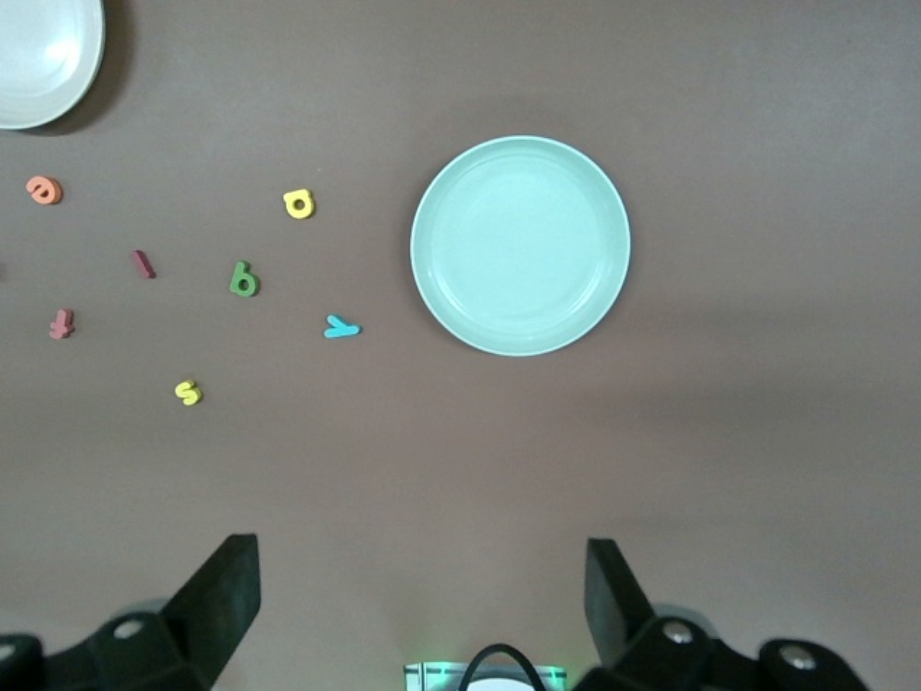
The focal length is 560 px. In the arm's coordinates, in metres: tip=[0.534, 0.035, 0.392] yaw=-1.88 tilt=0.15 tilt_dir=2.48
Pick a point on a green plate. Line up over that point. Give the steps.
Green plate: pixel (520, 245)
Where the gripper would land: (470, 306)
Error right in the image ~ 0.048 m
Error up in the image ~ 0.057 m
Image right, in the arm's axes = (cos(yaw), sin(yaw)) = (cos(-1.88), sin(-1.88)) = (-0.304, -0.953)
Image up, in the arm's axes = (-sin(yaw), cos(yaw)) = (0.953, -0.304)
Move = error right * image right + error up * image up = 0.048 * (-0.304, -0.953) + 0.057 * (0.953, -0.304) = (0.040, -0.063) m
New position = tip + move = (0.534, 0.035) + (0.040, -0.063) = (0.574, -0.028) m
Length of the move = sqrt(0.040**2 + (-0.063)**2) = 0.075 m
Lined up before the move (within 0.02 m)? 0.075 >= 0.02, so no
